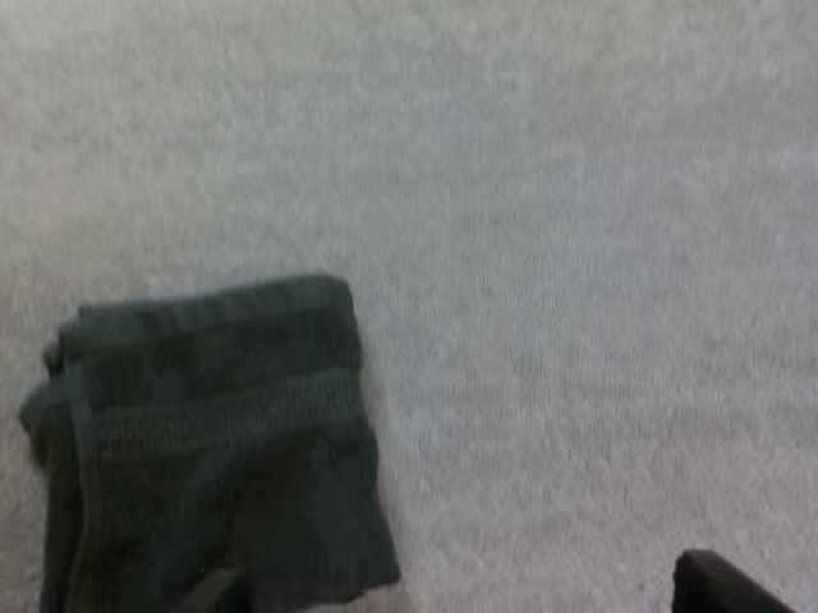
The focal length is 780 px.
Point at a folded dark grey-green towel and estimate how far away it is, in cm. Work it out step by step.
Pixel: (219, 433)
Edge pixels: (47, 478), (374, 433)
Size in the image = √((374 − 47)² + (478 − 433)²) = 330 px
Physical size ≈ 13.5 cm
Depth = focal length × physical size / size in the image = 780 × 13.5 / 330 = 31.9 cm
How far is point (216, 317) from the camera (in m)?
0.346
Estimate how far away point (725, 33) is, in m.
0.420
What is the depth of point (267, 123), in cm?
38.8
